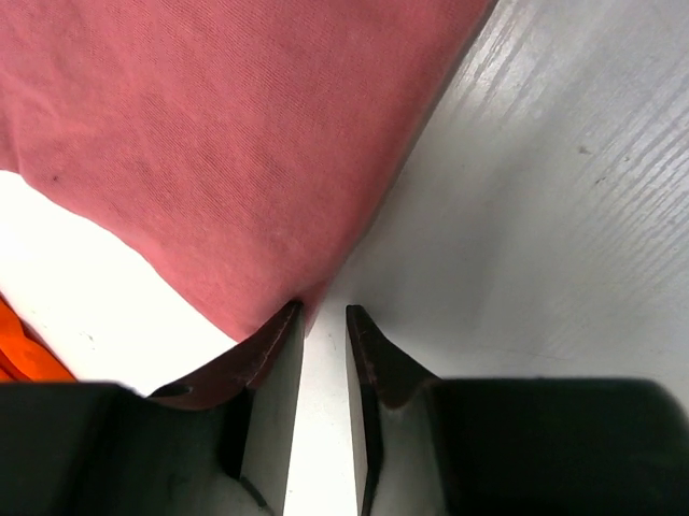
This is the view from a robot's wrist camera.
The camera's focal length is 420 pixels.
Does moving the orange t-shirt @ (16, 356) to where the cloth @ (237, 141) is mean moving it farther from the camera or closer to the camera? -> closer
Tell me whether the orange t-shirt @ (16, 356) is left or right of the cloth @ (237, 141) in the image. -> left
